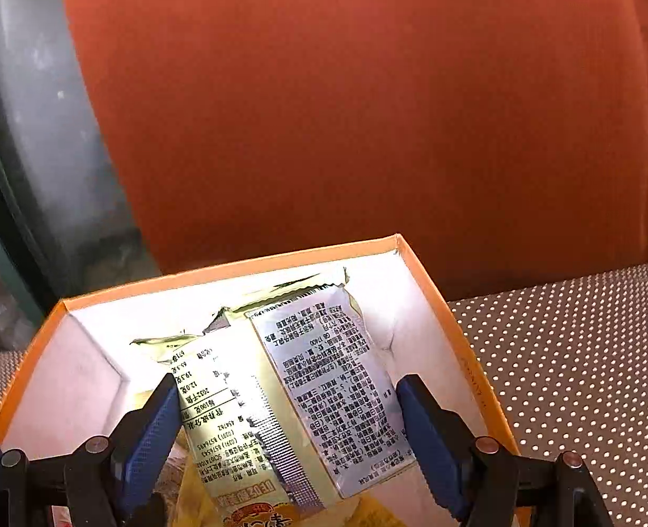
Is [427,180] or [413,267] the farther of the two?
[427,180]

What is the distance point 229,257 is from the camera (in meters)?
0.277

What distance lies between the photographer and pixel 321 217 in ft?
0.857

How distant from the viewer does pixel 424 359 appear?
7.91 inches

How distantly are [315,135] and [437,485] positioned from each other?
21.6 cm

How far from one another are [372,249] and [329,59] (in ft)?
0.446

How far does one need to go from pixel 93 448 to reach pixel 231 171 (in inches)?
8.24

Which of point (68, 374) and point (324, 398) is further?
point (68, 374)

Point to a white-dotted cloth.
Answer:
[584,380]

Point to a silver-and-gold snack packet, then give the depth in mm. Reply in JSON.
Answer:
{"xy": [326, 386], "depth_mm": 99}

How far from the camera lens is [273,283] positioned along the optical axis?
0.750 feet

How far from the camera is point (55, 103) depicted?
12.69 inches

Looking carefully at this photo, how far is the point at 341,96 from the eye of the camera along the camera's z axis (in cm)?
20.3

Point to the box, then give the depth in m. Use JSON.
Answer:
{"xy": [231, 270], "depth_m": 0.226}

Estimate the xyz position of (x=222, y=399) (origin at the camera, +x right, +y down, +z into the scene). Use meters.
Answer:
(-0.033, 0.045, 0.096)

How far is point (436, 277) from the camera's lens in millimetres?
312

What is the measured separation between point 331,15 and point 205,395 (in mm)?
223

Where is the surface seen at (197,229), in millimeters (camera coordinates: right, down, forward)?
(-106, -30, 257)

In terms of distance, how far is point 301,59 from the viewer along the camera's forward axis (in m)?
0.185

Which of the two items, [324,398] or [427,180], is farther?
[427,180]
